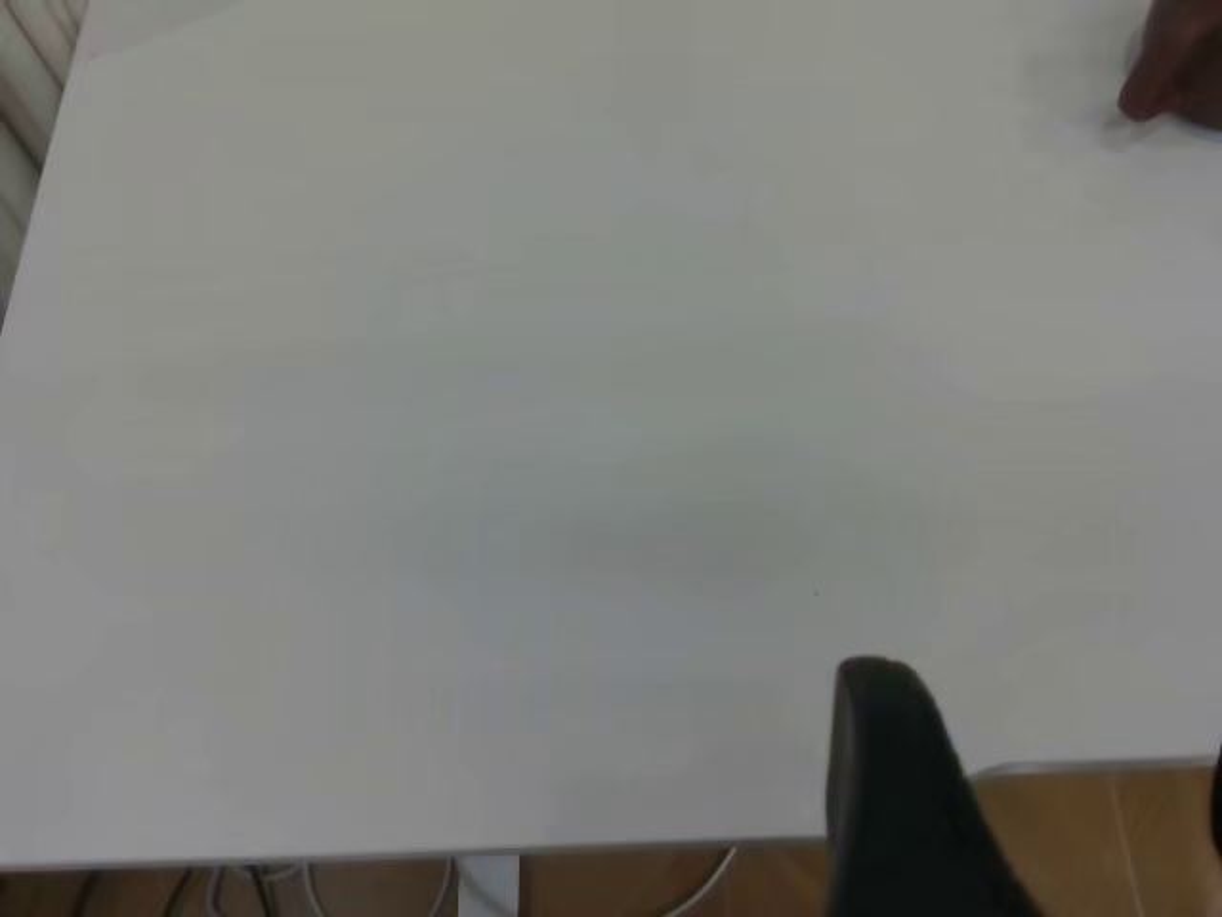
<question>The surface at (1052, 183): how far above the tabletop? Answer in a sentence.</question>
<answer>Its height is 0.0 centimetres.</answer>
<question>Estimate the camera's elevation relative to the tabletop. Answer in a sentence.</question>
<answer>It's 48.2 centimetres up.</answer>
